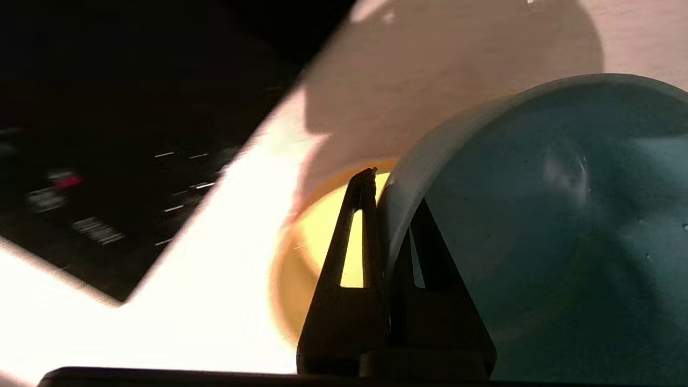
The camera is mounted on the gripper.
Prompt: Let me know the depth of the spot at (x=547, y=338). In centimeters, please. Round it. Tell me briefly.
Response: 16 cm or so.

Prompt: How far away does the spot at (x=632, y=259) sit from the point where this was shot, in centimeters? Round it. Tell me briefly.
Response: Roughly 15 cm from the viewpoint.

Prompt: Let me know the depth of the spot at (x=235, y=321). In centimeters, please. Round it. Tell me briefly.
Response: I'd say 24 cm.

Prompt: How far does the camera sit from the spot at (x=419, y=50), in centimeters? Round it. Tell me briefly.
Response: About 19 cm.

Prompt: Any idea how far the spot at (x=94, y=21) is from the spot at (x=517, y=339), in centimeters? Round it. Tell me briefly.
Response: It comes to 25 cm.

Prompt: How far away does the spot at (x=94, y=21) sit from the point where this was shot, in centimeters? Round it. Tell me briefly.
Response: Estimated at 17 cm.

